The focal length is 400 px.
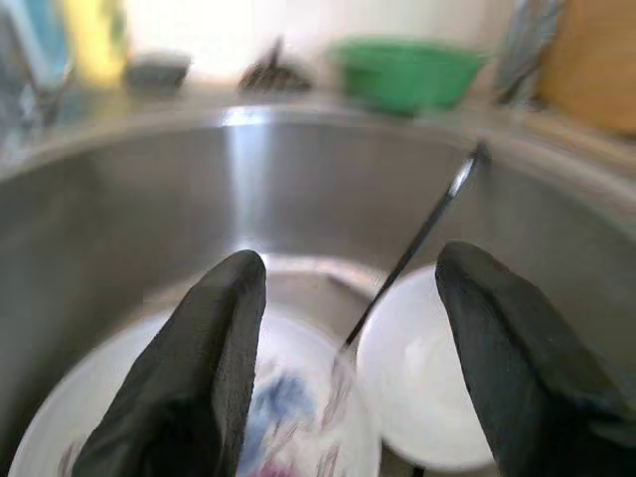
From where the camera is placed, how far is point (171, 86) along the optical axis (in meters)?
0.356

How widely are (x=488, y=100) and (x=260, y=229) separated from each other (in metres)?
0.227

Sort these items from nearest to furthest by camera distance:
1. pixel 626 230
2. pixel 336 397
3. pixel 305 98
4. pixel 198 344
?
1. pixel 198 344
2. pixel 626 230
3. pixel 336 397
4. pixel 305 98

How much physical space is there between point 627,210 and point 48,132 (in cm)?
35.6

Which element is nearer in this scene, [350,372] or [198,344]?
[198,344]

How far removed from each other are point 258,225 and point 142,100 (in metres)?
0.138

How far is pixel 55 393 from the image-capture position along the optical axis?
24.4 centimetres

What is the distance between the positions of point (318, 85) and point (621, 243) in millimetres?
261

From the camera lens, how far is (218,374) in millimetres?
60

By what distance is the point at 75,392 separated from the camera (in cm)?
24.8

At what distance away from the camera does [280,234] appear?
371 mm

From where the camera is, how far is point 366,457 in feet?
0.770

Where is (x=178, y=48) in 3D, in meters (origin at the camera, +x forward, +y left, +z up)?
(0.383, 0.134, 0.178)

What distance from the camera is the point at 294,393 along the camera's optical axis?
0.279 meters

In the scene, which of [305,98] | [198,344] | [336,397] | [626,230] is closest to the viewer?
[198,344]

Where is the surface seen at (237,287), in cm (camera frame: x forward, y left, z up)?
(7.7, 1.5, -1.0)

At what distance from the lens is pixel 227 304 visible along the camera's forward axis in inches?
2.80

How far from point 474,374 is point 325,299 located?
0.287m

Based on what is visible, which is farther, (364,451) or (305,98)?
(305,98)

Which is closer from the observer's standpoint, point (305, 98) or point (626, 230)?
point (626, 230)

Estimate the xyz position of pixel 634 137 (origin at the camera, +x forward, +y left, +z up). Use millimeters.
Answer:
(286, -226, 69)

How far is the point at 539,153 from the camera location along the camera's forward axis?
0.265m

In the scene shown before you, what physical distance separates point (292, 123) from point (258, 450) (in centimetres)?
23.8
